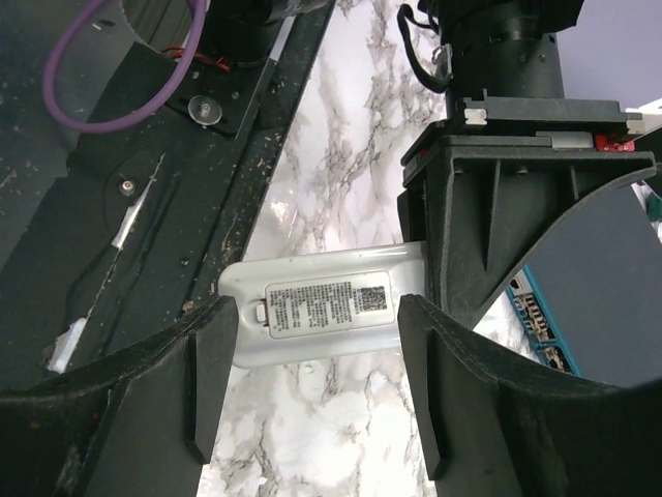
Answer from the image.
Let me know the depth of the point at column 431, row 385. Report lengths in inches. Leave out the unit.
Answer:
4.1
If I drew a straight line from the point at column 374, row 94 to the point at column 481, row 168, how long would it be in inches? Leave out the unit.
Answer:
13.3
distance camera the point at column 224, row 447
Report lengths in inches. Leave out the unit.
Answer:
12.3
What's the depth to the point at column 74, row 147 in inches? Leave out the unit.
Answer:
12.5
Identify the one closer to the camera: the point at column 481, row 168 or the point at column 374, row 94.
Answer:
point at column 481, row 168
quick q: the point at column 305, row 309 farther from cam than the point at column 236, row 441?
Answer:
No
